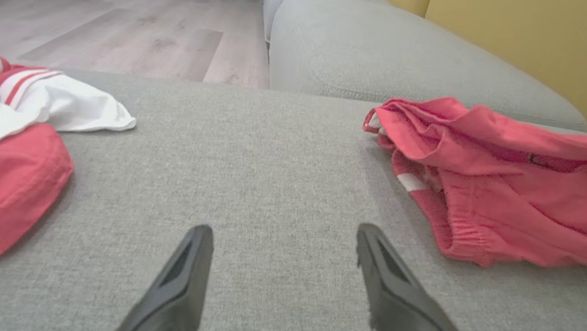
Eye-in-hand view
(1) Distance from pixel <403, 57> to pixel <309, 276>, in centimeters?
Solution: Around 62.6 cm
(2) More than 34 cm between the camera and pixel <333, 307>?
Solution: Nope
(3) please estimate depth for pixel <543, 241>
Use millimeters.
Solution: Around 190 mm
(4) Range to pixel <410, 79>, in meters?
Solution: Around 0.647 m
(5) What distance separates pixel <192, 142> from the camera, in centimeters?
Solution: Around 27.1 cm
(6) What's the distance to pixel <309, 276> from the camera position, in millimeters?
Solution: Around 178 mm
